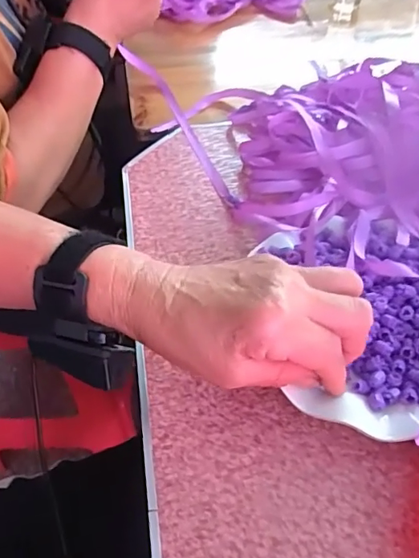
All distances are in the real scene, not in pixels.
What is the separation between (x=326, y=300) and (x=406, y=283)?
0.360 feet

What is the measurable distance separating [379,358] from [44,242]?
225mm

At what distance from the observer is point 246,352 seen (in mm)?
260

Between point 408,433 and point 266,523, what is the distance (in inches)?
3.83

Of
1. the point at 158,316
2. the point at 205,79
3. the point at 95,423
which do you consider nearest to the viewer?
the point at 158,316

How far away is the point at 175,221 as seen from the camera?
1.459 feet

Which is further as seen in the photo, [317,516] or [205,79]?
[205,79]

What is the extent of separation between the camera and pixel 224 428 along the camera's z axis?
31.0 centimetres

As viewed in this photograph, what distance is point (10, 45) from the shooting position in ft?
1.612

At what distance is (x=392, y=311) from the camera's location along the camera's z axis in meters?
0.348

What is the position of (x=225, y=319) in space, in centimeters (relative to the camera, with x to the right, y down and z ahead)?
(0.7, 2.3, 25.5)

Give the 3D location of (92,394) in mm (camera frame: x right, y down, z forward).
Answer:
(-244, 243, 984)

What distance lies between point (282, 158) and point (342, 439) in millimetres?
256

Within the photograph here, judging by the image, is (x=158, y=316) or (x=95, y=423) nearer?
(x=158, y=316)

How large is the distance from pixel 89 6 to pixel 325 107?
0.248 metres

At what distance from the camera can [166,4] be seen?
0.735 meters

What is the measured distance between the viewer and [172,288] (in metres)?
0.273

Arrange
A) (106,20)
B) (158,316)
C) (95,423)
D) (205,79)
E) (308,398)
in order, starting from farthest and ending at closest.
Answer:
(95,423) > (205,79) > (106,20) > (308,398) > (158,316)

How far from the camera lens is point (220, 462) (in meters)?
0.294

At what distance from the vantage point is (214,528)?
10.55 inches

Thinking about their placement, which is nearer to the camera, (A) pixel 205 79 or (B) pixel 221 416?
(B) pixel 221 416

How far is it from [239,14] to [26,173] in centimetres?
46.2

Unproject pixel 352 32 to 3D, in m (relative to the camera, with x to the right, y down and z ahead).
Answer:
(0.202, -0.350, 0.767)
